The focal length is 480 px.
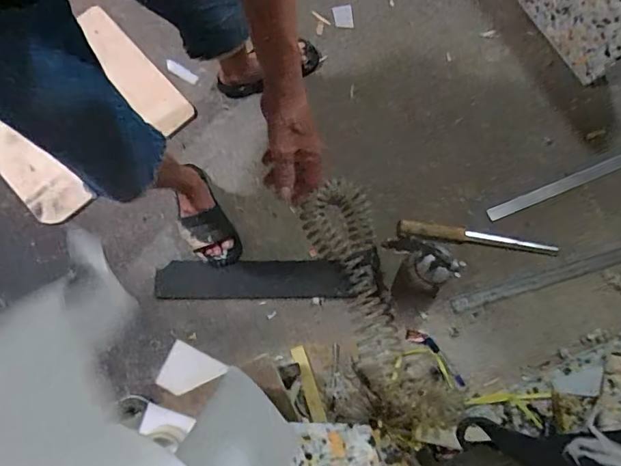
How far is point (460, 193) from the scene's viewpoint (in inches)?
47.96

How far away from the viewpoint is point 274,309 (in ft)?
3.777

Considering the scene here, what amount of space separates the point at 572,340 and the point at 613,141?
514mm

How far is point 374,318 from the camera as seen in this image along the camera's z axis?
3.728 ft

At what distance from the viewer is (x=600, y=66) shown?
1201 millimetres

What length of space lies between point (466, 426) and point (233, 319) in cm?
55.9

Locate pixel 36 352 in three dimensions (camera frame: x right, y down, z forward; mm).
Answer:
(-205, 89, 362)

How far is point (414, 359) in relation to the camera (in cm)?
113.4

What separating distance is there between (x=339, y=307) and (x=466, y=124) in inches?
23.07

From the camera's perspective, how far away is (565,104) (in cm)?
131.8

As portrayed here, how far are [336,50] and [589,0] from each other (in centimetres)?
60.6

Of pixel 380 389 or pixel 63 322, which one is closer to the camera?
pixel 63 322

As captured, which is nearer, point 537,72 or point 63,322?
point 63,322

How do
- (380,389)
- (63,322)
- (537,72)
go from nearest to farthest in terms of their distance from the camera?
(63,322), (380,389), (537,72)

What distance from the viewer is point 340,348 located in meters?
1.132

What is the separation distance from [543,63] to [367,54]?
1.606 ft

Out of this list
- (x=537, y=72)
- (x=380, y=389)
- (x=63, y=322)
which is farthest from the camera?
(x=537, y=72)

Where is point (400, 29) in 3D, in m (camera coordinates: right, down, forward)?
(0.250, -0.564, 1.338)

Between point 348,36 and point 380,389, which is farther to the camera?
point 348,36

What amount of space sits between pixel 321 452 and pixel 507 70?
1.068 meters

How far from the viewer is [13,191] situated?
121.8cm

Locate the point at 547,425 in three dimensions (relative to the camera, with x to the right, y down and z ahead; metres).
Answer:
(0.492, 0.399, 1.003)

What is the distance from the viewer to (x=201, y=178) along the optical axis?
3.776 ft
